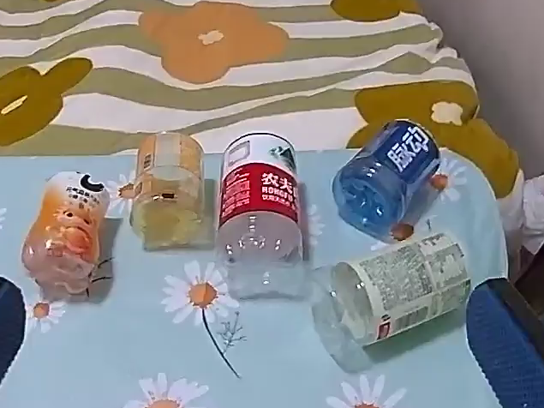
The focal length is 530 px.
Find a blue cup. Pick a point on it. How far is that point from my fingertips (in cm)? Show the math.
Where the fingertips would meet: at (245, 279), depth ≈ 12.9 cm
Blue cup: at (388, 174), depth ≈ 40.5 cm
Forward = object depth − fingertip depth = 40.5 − 12.9 = 27.6 cm
Right of the fingertips ≈ 11.6 cm
Down from the fingertips ≈ -0.5 cm
Straight-line distance = √(forward² + right² + down²) = √(27.6² + 11.6² + (-0.5)²) = 29.9 cm
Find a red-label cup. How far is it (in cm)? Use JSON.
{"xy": [262, 215], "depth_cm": 38.0}
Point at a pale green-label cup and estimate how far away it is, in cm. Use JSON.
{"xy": [397, 291], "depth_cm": 32.5}
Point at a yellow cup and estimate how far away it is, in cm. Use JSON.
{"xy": [167, 192], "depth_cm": 40.1}
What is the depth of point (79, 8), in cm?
114.7
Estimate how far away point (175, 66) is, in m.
0.958
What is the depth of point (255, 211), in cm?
38.2
